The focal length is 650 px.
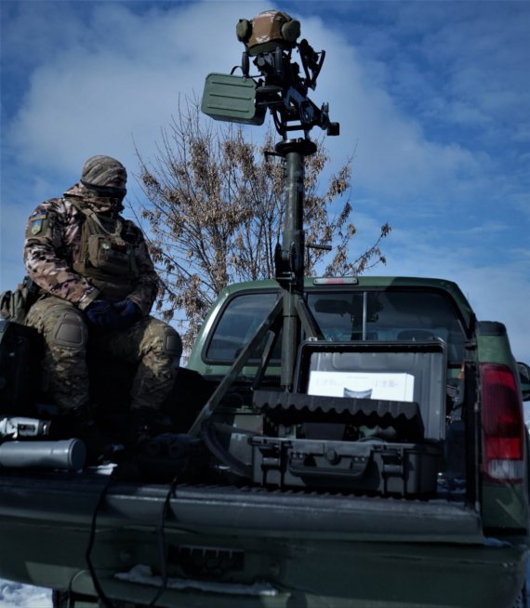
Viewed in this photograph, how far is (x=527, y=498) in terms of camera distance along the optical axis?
2.22 metres

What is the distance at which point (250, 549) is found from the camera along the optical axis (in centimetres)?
220

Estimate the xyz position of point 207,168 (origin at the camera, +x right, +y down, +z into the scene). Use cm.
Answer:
(-122, -289, 1395)

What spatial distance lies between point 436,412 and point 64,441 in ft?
4.84

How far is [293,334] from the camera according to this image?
363 cm

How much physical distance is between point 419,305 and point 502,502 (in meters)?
2.19

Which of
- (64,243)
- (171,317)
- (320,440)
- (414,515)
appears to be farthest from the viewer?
(171,317)

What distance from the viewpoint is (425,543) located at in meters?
2.02

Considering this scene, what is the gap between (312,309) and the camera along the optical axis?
4.42m

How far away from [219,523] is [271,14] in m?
3.08

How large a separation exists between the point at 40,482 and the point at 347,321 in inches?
96.5

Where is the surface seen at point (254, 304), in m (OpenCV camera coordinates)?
(-0.08, 0.00, 4.63)

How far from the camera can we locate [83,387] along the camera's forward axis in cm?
307

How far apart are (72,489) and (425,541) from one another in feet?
3.98

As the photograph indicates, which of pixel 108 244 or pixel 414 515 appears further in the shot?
pixel 108 244

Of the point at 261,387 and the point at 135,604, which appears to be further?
the point at 261,387

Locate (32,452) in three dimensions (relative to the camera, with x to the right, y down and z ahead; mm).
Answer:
(-868, 553, 2430)

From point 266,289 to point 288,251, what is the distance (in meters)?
1.02

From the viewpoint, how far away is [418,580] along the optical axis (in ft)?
6.71

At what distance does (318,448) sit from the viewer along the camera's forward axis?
2.28m

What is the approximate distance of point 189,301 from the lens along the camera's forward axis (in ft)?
44.4

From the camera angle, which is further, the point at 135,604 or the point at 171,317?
the point at 171,317

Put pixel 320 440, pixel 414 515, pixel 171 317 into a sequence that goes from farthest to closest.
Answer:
pixel 171 317, pixel 320 440, pixel 414 515
